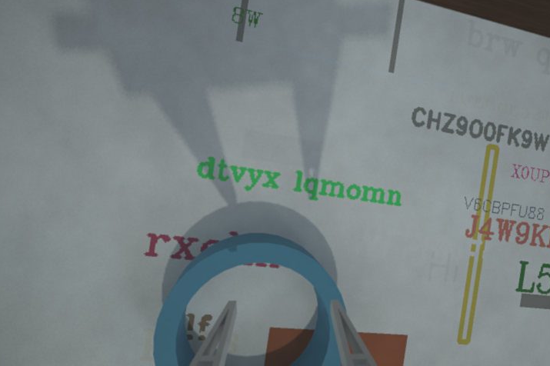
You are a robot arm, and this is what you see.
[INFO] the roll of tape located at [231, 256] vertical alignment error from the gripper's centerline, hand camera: Up by 0.9 centimeters.
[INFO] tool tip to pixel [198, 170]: 8.6 centimeters.
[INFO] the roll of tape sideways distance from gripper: Left by 2.6 centimeters.
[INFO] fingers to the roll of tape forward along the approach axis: 2.7 centimeters.
